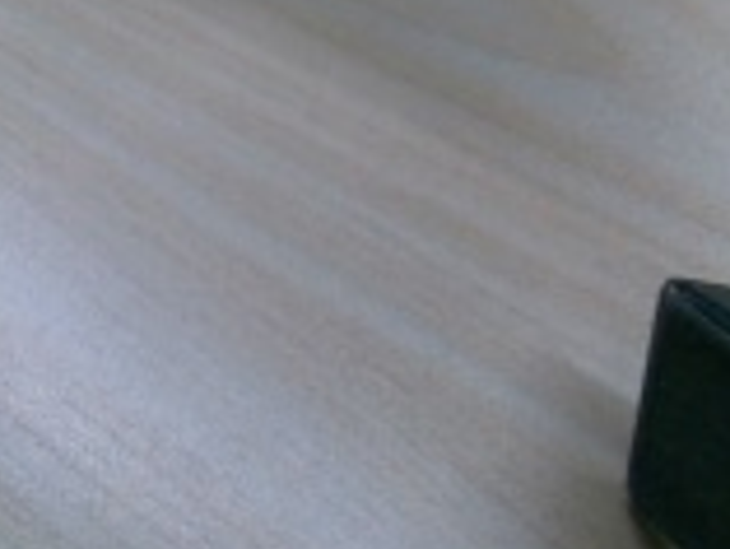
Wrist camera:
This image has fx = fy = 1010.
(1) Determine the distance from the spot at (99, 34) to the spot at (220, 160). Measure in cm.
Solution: 2.5
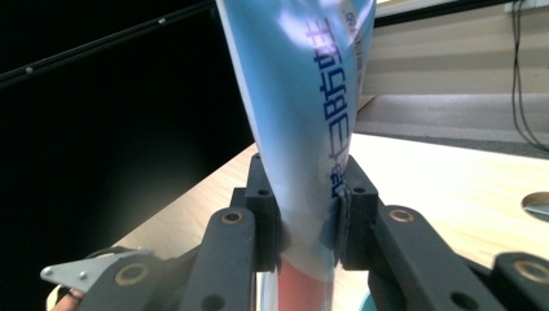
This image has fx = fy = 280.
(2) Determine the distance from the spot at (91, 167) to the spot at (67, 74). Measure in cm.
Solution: 35.0
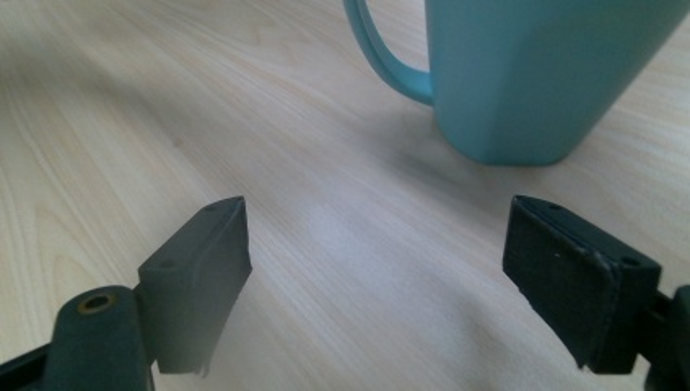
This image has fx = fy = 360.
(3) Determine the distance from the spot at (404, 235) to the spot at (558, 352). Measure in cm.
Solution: 6.9
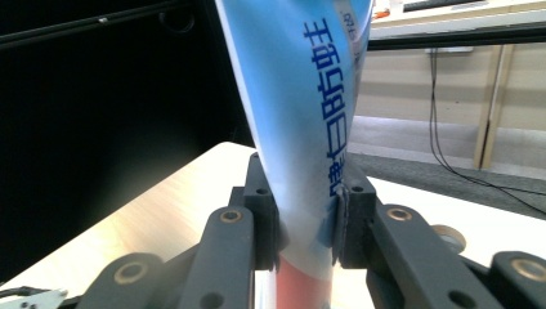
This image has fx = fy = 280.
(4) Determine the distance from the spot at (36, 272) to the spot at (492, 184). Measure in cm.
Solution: 170.7
